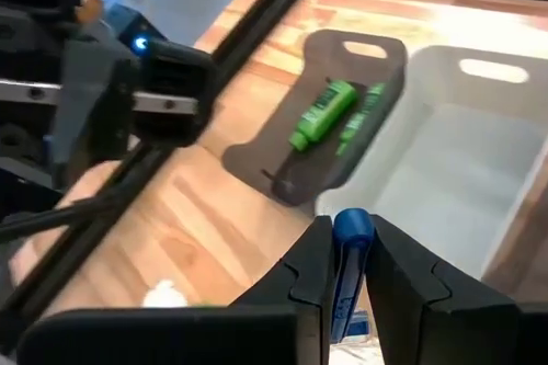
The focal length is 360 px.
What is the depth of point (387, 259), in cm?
8.3
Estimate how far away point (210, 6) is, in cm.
282.9
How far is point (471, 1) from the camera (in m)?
0.437
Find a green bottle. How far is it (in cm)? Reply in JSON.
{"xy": [337, 99], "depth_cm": 42.0}
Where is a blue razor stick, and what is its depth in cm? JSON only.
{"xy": [353, 226], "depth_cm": 9.2}
